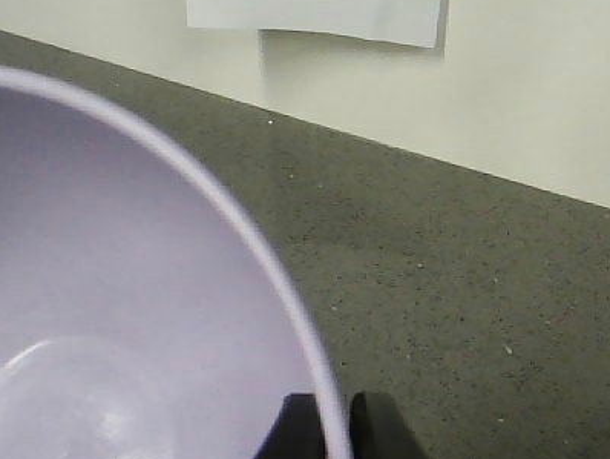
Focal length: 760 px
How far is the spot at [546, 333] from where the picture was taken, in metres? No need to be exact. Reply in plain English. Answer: The depth of the spot at [546, 333] is 0.54 m.
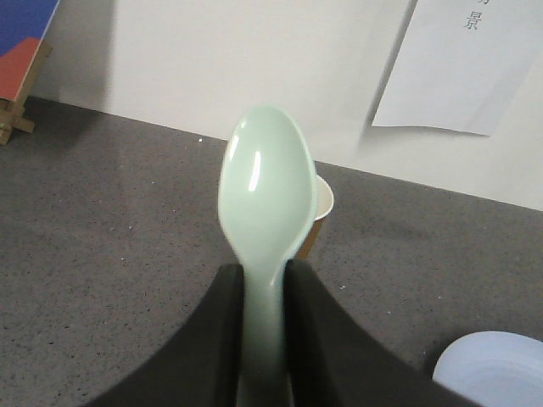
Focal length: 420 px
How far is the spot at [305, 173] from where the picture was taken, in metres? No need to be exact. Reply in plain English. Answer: The depth of the spot at [305, 173] is 0.14 m.
